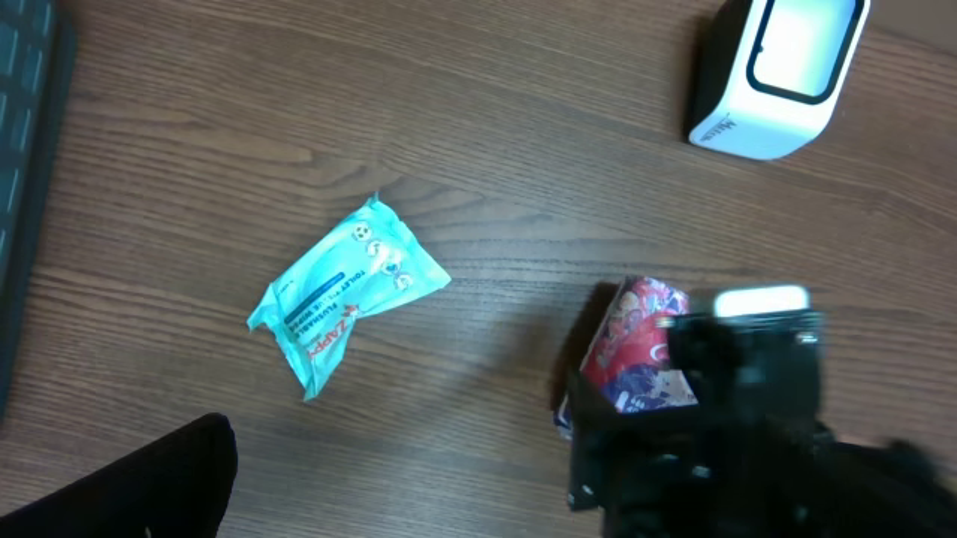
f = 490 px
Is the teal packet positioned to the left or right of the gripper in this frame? left
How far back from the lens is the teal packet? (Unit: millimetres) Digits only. 328
